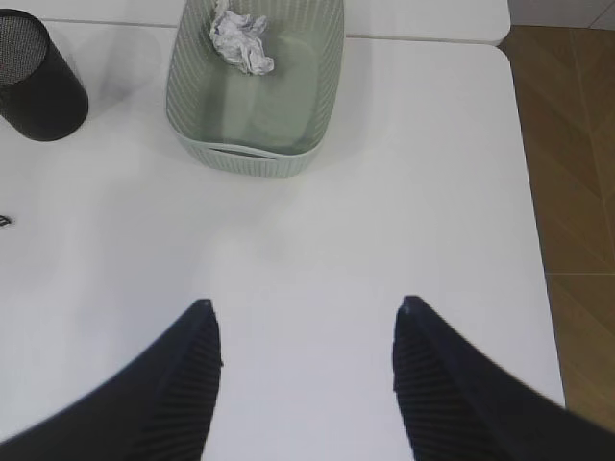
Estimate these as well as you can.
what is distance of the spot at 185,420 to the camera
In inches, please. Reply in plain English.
The z-distance from the camera to the spot at 185,420 is 3.5 inches.
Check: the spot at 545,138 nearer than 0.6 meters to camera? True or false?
False
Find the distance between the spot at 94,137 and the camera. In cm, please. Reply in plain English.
The spot at 94,137 sits 49.9 centimeters from the camera.
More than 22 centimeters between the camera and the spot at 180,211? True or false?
True
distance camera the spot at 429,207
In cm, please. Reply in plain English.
The spot at 429,207 sits 50.7 centimeters from the camera.
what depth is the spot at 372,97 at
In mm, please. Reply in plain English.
The spot at 372,97 lies at roughly 542 millimeters from the camera.
